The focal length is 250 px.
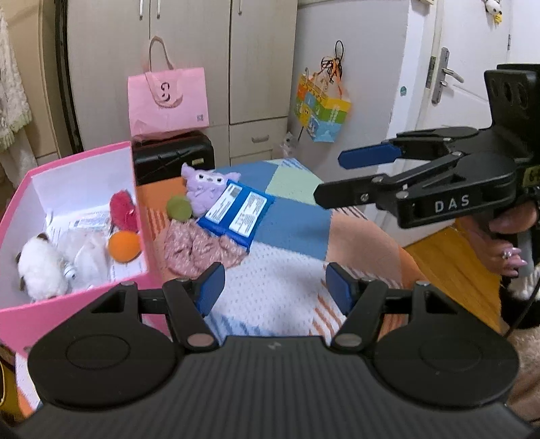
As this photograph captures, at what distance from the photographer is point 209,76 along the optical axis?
973 mm

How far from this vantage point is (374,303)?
0.080 m

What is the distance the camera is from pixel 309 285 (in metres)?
0.299

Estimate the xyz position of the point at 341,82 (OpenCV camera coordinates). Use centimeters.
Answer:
(26.9, -48.9, 87.2)

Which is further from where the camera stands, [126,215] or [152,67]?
[152,67]

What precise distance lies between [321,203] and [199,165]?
0.853 meters

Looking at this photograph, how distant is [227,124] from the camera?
1162mm

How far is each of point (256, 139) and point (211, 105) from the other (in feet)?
1.059

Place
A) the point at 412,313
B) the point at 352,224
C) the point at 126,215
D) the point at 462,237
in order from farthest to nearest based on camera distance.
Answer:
1. the point at 462,237
2. the point at 352,224
3. the point at 126,215
4. the point at 412,313

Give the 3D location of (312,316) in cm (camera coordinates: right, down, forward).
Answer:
(4.4, 12.1, 26.2)

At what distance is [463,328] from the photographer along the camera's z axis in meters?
0.052

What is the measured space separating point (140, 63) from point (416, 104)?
3.471ft

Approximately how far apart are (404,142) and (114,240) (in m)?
0.345

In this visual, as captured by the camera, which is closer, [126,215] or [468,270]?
[126,215]

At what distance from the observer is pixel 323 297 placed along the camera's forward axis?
285 mm

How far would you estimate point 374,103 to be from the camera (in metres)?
0.783

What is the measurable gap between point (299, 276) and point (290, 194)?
0.602 feet

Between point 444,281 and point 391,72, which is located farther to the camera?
point 444,281

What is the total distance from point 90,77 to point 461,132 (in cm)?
112.0

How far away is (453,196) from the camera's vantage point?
0.103m

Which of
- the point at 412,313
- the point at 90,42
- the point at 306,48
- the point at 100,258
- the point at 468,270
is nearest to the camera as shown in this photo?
the point at 412,313

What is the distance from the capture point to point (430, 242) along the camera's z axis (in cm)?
133.4

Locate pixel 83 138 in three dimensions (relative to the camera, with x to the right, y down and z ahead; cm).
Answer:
(-79.9, -29.3, 81.2)
